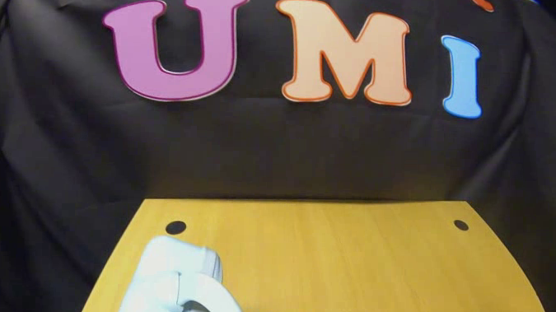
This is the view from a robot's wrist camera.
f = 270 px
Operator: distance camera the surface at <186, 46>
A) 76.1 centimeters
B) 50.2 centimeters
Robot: B
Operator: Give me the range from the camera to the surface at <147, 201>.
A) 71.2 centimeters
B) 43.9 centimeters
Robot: A
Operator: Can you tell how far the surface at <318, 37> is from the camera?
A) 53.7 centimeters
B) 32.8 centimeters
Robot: A
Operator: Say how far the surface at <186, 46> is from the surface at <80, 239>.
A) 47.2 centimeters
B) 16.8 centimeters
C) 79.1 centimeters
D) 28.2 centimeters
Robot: C
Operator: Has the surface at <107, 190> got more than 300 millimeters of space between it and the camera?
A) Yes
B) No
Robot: A
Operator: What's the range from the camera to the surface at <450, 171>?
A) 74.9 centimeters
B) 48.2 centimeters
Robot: A
